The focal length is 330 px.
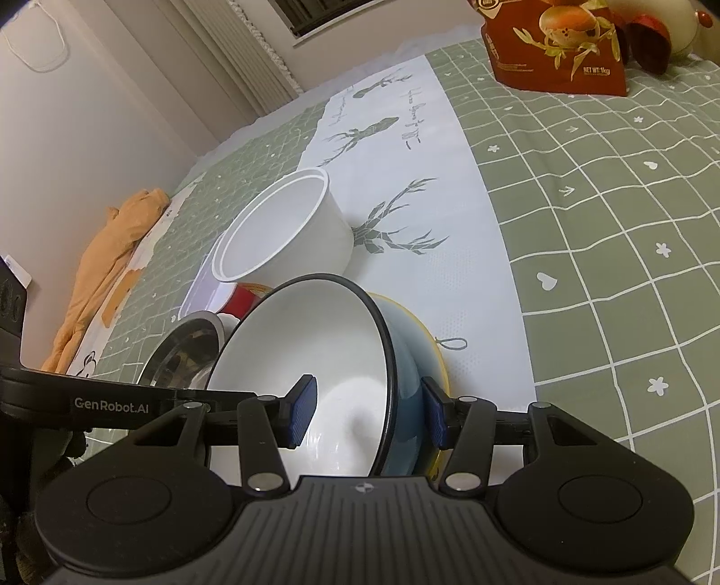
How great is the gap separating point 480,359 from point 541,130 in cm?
29.0

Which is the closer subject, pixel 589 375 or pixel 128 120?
pixel 589 375

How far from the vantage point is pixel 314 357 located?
181 mm

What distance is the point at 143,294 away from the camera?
2.127ft

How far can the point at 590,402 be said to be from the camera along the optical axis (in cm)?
15.0

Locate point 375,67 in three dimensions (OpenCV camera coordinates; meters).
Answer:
(0.035, -0.754, 0.871)

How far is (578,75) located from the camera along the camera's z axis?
1.012ft

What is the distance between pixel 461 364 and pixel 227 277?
0.216 m

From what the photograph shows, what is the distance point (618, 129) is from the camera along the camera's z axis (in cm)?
25.0

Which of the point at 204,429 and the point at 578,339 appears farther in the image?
the point at 578,339

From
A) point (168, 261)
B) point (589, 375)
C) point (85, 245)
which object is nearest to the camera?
point (589, 375)

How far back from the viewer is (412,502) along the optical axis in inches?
1.98

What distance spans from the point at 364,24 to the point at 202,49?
1.094 m

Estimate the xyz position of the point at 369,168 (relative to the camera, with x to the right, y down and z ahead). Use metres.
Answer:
(0.007, -0.186, 0.434)

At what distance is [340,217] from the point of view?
30.5cm

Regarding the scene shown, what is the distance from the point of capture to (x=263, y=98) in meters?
1.892

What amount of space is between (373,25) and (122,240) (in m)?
1.811

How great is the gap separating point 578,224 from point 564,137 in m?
0.143

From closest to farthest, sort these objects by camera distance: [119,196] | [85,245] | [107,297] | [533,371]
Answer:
[533,371], [107,297], [85,245], [119,196]

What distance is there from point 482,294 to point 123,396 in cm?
22.5

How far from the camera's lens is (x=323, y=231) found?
273mm

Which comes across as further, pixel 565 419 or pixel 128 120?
pixel 128 120

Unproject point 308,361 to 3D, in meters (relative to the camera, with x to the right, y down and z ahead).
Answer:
(-0.031, 0.031, 0.183)
